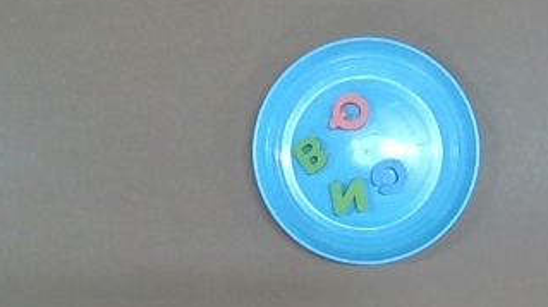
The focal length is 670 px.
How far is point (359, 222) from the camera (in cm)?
59.8
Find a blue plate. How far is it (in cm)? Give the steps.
Pixel: (435, 126)
Edges: (251, 151), (480, 151)
Apparent size = 480 − 251 = 229 px
Actual size ≈ 19.9 cm
Depth = focal length × actual size / apparent size = 670 × 19.9 / 229 = 58.2 cm
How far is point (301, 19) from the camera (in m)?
0.600
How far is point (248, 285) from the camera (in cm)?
60.9
